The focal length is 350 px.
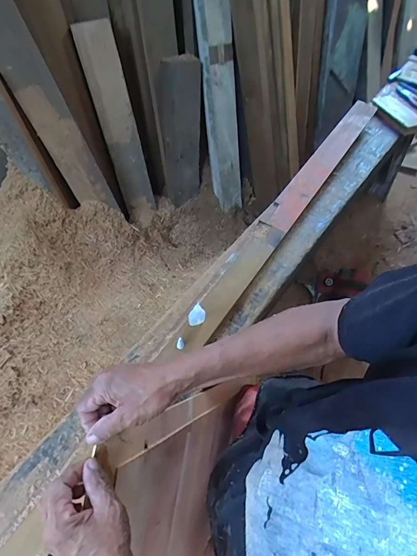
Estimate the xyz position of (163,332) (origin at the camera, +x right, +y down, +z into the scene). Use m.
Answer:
(-0.101, 0.123, 0.787)

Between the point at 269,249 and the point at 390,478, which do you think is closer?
the point at 390,478

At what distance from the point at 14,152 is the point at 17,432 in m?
0.768

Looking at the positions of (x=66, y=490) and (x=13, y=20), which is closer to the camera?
(x=66, y=490)

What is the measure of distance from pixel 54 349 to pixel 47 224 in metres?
0.377

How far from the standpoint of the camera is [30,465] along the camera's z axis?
62.6cm

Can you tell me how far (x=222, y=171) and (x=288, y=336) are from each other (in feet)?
3.702

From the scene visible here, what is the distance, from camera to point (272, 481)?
0.363 m

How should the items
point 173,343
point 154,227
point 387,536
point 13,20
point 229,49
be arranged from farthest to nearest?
point 154,227
point 229,49
point 13,20
point 173,343
point 387,536

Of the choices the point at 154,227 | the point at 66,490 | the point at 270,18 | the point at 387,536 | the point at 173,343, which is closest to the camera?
the point at 387,536

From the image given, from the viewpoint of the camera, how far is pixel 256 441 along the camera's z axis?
46.4 centimetres

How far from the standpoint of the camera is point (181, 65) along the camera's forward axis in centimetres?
114.9

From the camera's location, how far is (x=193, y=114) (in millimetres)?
1251

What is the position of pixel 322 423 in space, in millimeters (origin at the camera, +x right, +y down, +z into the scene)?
(110, 140, 339)

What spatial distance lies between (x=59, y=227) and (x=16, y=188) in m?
0.159

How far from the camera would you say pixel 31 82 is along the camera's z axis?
3.009 feet

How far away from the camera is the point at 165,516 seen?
608 millimetres

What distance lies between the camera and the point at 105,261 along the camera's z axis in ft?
3.974

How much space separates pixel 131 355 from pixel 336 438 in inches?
20.83

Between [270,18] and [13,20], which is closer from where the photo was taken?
[13,20]

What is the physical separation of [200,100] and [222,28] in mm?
217

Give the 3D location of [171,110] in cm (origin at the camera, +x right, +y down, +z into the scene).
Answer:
(-13.2, -58.9, 123.6)

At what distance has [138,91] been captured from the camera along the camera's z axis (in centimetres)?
119.6
